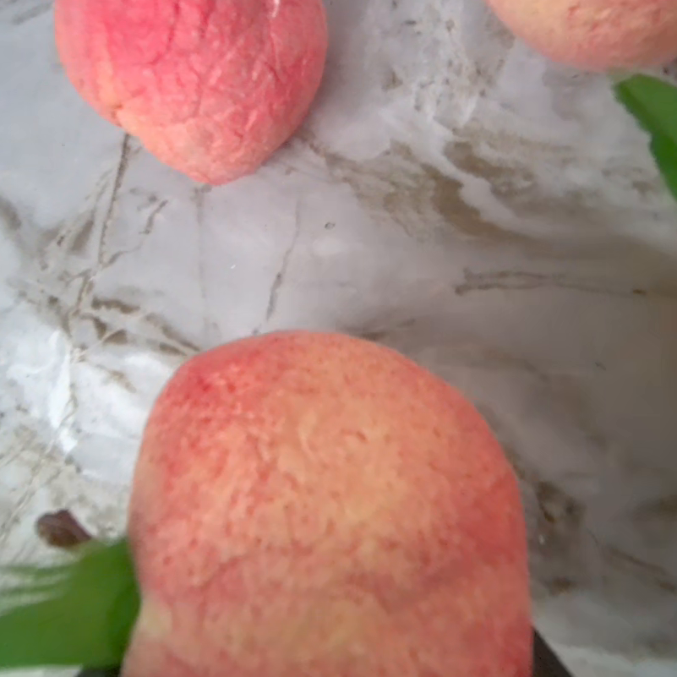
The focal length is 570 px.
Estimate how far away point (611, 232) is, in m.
0.131
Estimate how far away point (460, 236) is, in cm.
14.2
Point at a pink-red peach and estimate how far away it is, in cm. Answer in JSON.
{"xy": [327, 672], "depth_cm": 6.1}
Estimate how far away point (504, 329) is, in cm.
13.7
